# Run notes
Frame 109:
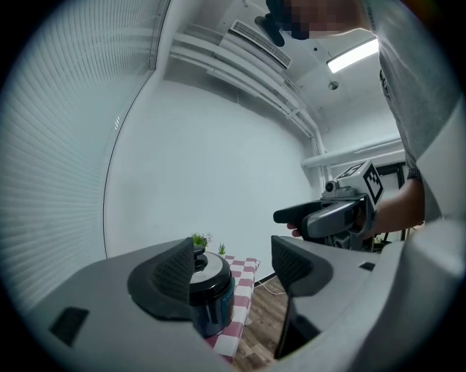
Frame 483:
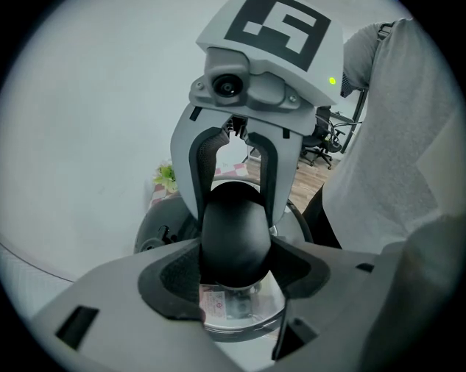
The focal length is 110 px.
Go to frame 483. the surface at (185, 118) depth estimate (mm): 76
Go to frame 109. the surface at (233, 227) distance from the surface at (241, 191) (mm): 415
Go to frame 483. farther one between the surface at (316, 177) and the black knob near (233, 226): surface at (316, 177)
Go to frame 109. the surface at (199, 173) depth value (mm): 1049
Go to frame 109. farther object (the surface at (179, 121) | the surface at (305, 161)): surface at (305, 161)
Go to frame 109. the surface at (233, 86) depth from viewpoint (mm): 1462
